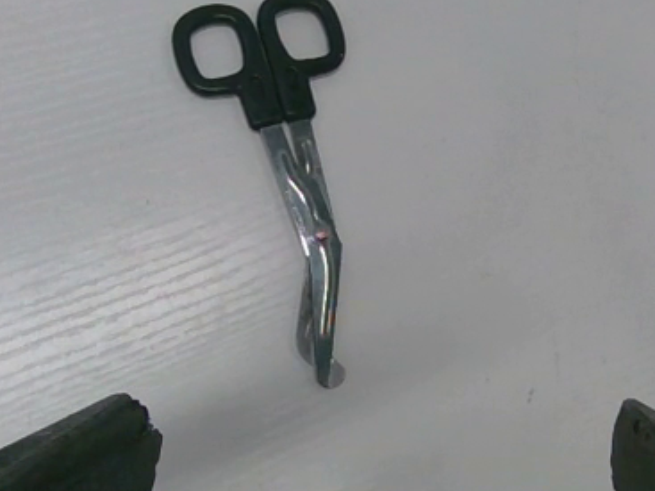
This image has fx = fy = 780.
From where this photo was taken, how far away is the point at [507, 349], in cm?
29.9 centimeters
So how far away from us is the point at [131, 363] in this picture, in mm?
271 millimeters
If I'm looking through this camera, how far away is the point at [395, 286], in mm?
294 millimeters
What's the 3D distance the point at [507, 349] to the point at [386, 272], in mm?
58 millimeters
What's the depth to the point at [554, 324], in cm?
30.5 centimeters
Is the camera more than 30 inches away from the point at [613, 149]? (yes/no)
no
